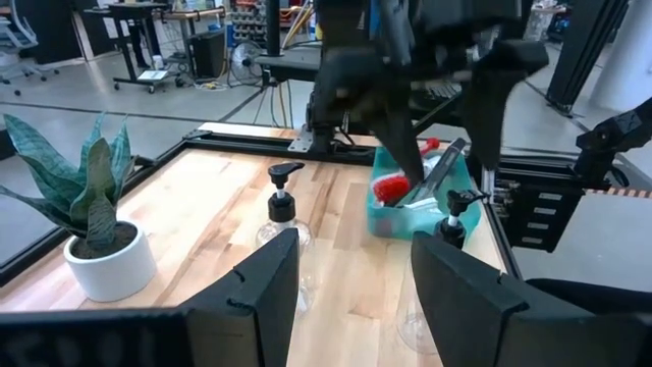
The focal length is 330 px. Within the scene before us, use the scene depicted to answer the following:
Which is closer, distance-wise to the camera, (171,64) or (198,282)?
(198,282)

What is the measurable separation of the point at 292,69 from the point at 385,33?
3.170 ft

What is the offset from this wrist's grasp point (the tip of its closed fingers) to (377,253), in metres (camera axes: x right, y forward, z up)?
(0.073, 0.453, -0.094)

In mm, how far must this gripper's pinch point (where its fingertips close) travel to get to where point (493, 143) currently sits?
215

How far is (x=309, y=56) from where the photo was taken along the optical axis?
3.903ft

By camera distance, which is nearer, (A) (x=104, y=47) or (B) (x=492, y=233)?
(B) (x=492, y=233)

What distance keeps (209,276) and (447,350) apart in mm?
478

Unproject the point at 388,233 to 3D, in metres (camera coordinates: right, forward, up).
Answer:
(0.108, 0.596, -0.085)

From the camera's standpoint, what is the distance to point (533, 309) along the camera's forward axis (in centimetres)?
5.9

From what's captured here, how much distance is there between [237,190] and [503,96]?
1.868 ft

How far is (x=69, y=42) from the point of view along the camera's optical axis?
448.7 centimetres

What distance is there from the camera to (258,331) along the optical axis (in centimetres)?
6.3

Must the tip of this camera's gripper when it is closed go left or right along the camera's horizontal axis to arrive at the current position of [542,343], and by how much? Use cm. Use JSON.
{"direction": "right", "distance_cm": 2.3}

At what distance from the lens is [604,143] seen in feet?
2.318

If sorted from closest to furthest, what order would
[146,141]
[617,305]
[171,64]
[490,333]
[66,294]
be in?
[490,333] → [66,294] → [617,305] → [146,141] → [171,64]

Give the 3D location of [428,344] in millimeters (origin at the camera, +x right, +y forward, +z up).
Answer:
(129, 425, -204)

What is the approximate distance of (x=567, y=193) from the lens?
793mm

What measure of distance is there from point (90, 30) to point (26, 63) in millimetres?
901

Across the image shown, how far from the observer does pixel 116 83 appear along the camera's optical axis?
166.07 inches

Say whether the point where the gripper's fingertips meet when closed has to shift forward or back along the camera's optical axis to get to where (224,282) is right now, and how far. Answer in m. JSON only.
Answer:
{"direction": "back", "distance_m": 0.040}

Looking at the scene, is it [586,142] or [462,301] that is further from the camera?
[586,142]

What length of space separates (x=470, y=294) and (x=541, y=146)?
329.0cm

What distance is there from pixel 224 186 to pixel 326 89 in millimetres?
538

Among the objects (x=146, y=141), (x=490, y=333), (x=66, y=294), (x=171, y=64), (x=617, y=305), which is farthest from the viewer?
(x=171, y=64)

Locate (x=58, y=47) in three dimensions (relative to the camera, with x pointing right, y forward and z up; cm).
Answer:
(-365.7, 441.7, 188.3)

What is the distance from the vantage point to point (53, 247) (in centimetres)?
53.6

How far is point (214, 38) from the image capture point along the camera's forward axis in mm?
4421
